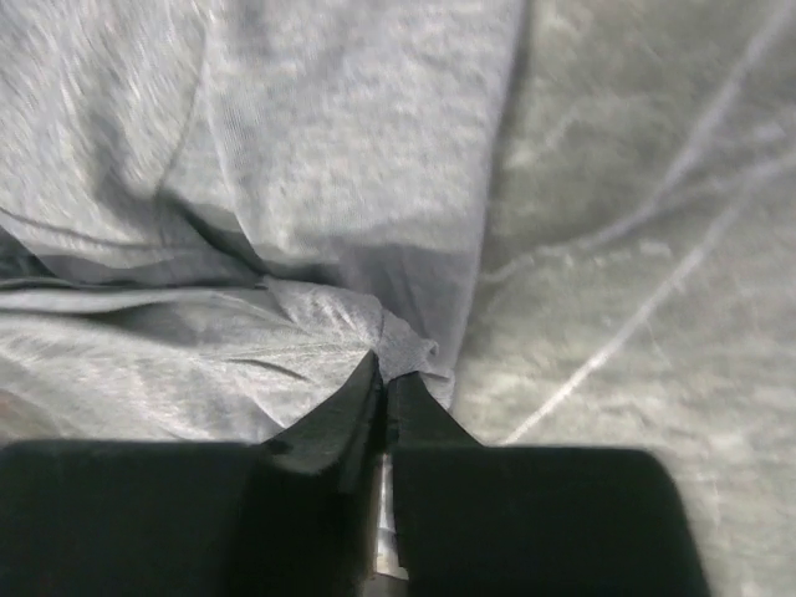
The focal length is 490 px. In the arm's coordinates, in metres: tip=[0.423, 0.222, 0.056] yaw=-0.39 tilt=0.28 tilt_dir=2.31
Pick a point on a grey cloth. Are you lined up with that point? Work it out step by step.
Grey cloth: at (244, 183)
Spot straight below the gripper: (411, 303)
Gap right in the image ~ -0.047 m
Gap up in the image ~ 0.044 m
Image right, in the arm's axes = (cos(yaw), sin(yaw)) = (cos(-0.39), sin(-0.39)) = (0.925, -0.380)
Image up, in the arm's axes = (-sin(yaw), cos(yaw)) = (0.380, 0.925)
Move = gap right * image right + gap up * image up = -0.047 * (0.925, -0.380) + 0.044 * (0.380, 0.925) = (-0.027, 0.059) m
Goal = tip + move = (0.423, 0.222) + (-0.027, 0.059) = (0.396, 0.281) m
Length of the move = sqrt((-0.027)**2 + 0.059**2) = 0.065 m
Lined up (within 0.02 m)? 0.065 >= 0.02, so no
